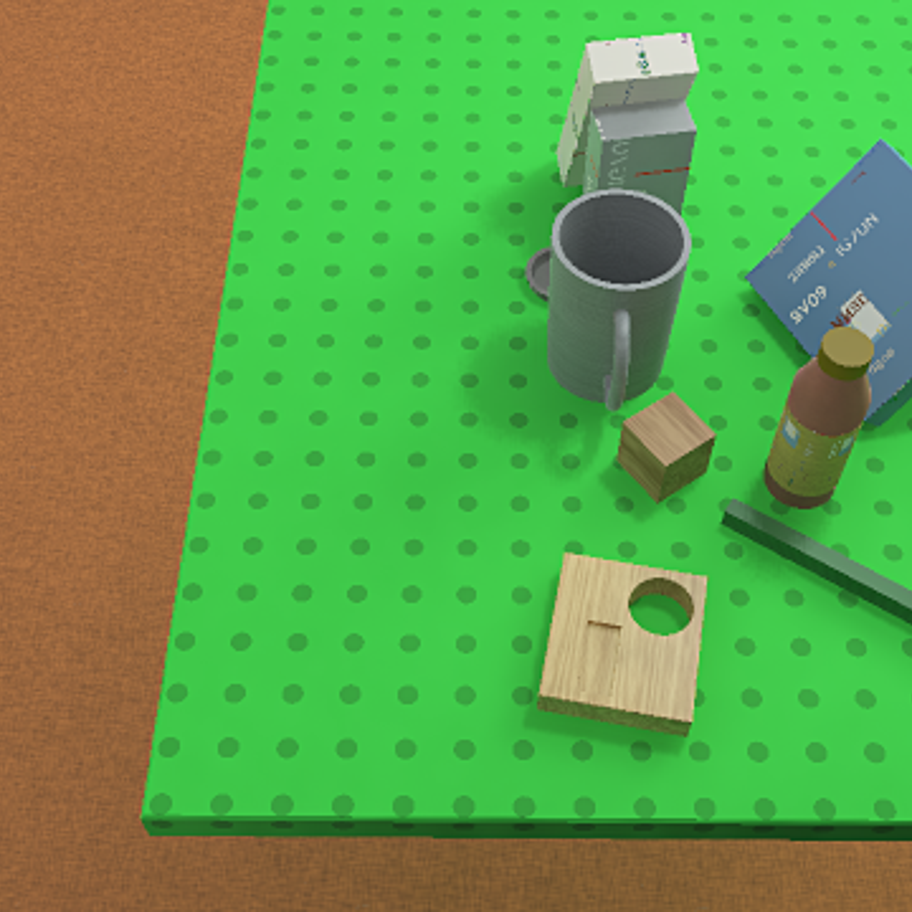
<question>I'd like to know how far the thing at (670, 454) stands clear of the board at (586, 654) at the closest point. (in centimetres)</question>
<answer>6.0 cm.</answer>
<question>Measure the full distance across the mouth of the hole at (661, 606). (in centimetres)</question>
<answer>3.9 cm.</answer>
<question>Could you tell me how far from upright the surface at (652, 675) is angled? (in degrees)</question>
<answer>90 degrees.</answer>
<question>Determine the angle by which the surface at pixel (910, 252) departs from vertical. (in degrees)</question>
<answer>44 degrees.</answer>
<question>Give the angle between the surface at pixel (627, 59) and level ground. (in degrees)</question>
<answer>21 degrees.</answer>
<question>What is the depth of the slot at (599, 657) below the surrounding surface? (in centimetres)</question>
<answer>0.4 cm.</answer>
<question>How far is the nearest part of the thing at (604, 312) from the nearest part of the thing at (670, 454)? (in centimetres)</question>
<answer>0.9 cm.</answer>
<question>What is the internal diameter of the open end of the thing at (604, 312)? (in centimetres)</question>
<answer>7.9 cm.</answer>
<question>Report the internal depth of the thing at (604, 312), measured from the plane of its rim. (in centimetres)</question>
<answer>11.3 cm.</answer>
